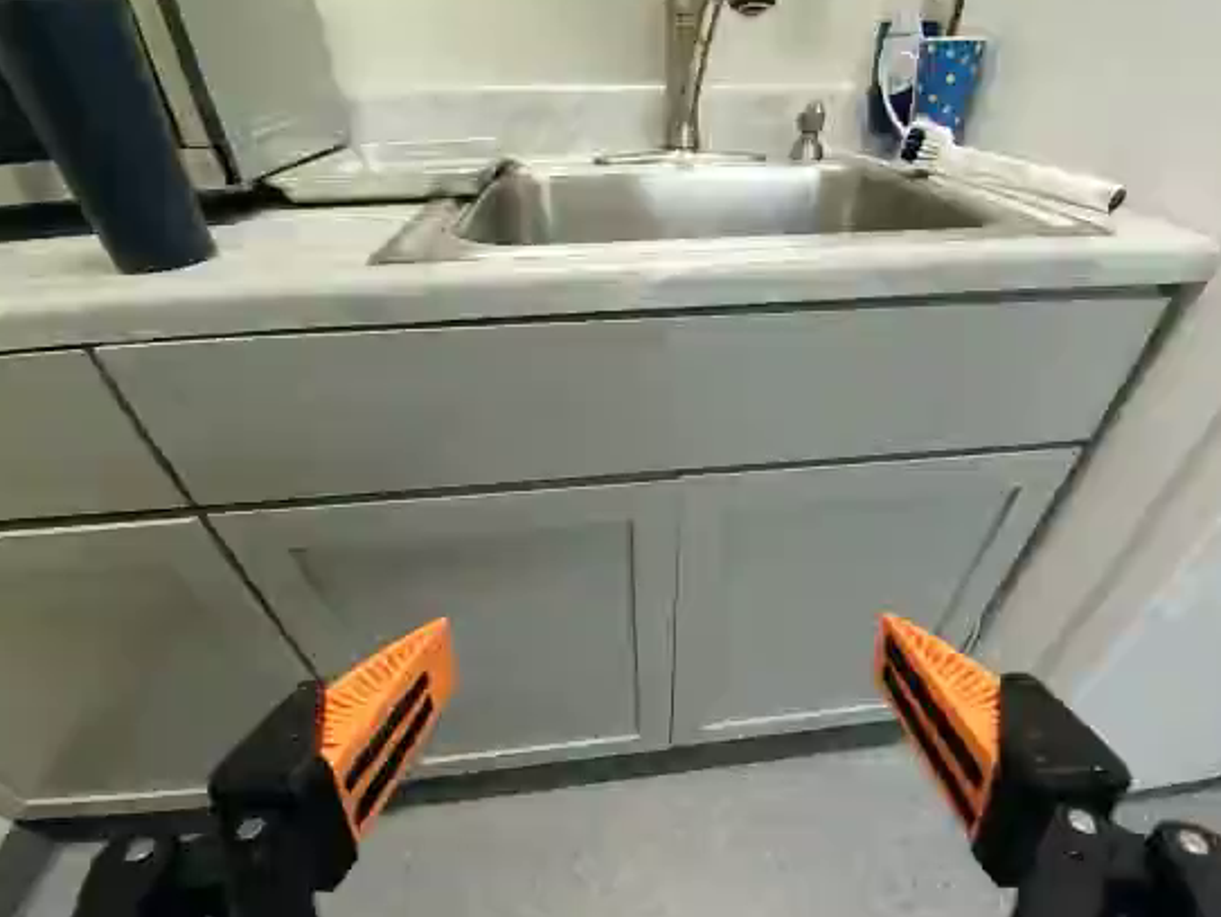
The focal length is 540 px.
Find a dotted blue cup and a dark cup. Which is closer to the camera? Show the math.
Dotted blue cup: at (951, 61), depth ≈ 70.7 cm
Dark cup: at (70, 61), depth ≈ 31.8 cm
Compare the depths: 31.8 < 70.7
Closer: dark cup
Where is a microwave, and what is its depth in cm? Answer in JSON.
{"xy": [226, 19], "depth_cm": 49.4}
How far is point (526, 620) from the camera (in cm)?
63.6
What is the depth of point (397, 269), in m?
0.40
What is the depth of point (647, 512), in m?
0.56
